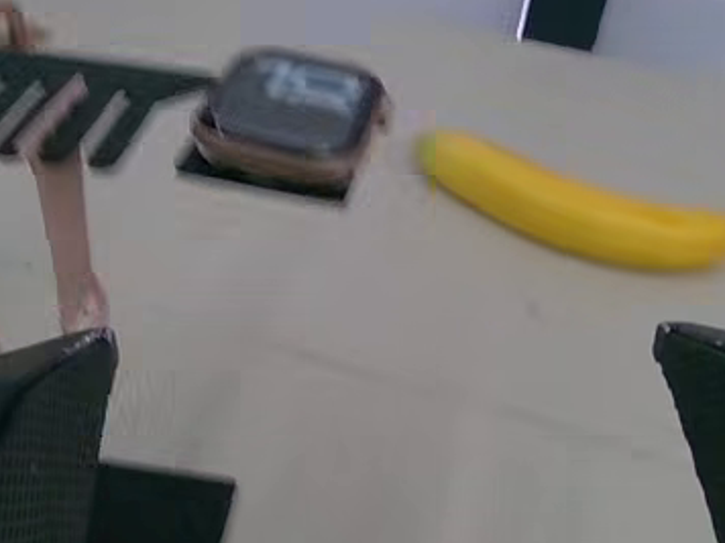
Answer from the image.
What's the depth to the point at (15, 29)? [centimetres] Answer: 52.2 cm
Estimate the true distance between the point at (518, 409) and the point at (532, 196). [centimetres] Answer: 12.1 cm
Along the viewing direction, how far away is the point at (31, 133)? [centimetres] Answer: 16.6 cm
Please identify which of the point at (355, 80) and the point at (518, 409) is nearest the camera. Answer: the point at (355, 80)
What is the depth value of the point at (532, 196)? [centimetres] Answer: 41.3 cm
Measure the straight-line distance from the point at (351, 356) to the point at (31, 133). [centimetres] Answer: 21.0 cm
